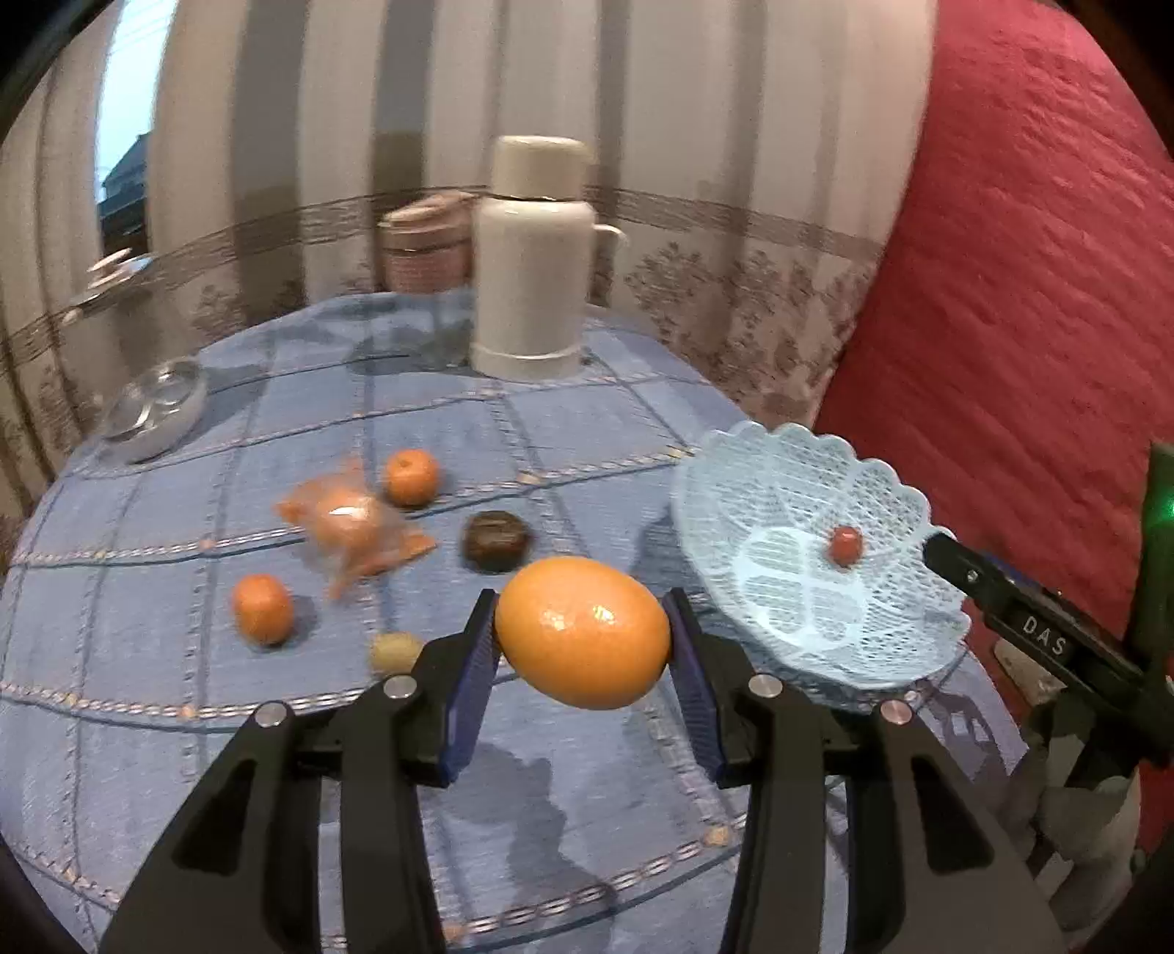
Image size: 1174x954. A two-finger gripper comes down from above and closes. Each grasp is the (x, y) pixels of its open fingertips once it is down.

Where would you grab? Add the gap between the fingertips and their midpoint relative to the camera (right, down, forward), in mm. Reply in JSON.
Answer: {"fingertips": [[815, 536], [868, 568]], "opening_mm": 50, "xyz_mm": [194, 51, 293]}

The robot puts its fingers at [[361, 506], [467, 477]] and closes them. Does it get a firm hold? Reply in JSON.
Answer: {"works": false, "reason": "blocked"}

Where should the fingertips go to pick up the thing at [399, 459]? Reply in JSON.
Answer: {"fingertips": [[367, 482], [464, 489]]}

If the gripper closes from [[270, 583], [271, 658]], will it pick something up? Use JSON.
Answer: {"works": true}

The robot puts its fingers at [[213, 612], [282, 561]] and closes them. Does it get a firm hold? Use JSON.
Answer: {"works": false, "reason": "misses"}

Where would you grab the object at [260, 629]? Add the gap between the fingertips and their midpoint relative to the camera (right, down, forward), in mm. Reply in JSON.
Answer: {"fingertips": [[235, 649], [306, 589]], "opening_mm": 60, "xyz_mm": [-179, 78, 206]}

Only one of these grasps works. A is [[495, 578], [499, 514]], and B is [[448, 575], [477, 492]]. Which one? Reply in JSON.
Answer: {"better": "A", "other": "slips"}

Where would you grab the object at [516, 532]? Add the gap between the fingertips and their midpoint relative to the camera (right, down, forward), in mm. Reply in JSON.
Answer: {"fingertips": [[443, 539], [550, 554]], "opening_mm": 68, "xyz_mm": [-53, 39, 273]}

